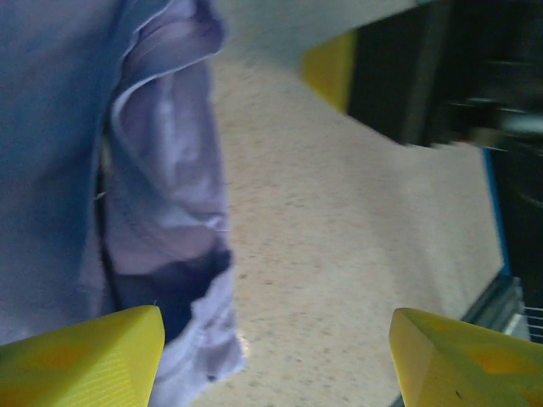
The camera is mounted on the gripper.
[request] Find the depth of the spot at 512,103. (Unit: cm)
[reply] 13.2 centimetres.
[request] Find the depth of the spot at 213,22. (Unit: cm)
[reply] 19.5 centimetres.
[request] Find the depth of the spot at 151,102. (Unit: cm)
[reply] 16.0 centimetres.
